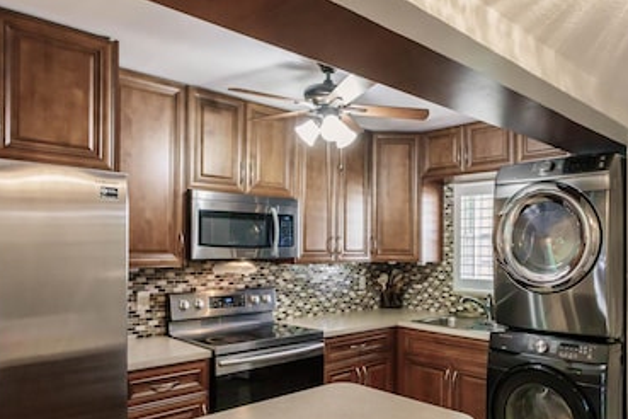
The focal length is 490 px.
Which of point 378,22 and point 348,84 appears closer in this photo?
point 378,22

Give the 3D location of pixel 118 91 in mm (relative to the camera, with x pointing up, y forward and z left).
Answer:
(515, 2411, 848)

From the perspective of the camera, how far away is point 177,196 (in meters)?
2.89

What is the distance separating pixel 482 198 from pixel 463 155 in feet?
1.90

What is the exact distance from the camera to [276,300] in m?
3.49

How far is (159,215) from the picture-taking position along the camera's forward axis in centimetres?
282

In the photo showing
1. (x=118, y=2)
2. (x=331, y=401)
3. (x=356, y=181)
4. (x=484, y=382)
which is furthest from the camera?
(x=356, y=181)

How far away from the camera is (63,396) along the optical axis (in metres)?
2.07

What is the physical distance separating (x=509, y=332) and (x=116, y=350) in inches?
76.8

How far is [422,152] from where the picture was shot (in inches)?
145

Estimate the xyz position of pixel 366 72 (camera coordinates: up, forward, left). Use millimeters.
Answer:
(407, 1502, -168)

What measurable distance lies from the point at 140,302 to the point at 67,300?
2.99 ft

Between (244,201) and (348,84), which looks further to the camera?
(244,201)

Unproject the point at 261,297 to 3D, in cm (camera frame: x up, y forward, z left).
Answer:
(-61, 339, 34)

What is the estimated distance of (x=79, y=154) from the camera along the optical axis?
2267mm

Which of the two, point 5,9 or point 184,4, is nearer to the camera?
point 184,4

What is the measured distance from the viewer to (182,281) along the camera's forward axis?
3.14 metres

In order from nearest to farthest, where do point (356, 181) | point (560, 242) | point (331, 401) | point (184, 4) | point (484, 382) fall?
point (184, 4), point (331, 401), point (560, 242), point (484, 382), point (356, 181)

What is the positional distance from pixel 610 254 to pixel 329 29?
6.13ft

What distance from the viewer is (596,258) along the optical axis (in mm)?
2243

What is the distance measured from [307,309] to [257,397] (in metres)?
1.05

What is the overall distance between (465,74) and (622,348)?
178 cm

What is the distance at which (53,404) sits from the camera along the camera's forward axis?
205 cm
